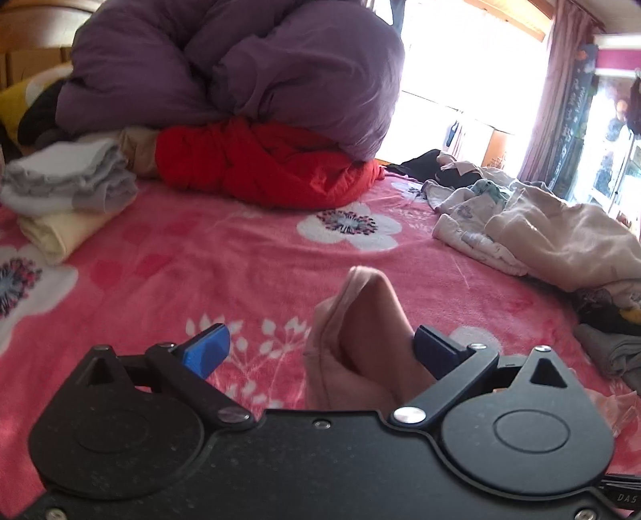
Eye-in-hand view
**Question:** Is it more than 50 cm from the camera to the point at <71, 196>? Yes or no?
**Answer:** no

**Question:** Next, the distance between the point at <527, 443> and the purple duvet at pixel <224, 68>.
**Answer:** roughly 67.0 cm

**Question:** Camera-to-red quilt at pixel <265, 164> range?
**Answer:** roughly 50.1 cm

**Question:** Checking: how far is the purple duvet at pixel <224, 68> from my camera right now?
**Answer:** roughly 49.8 cm

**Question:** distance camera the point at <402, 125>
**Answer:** roughly 308.3 cm

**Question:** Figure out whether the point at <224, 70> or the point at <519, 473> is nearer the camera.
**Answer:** the point at <519, 473>

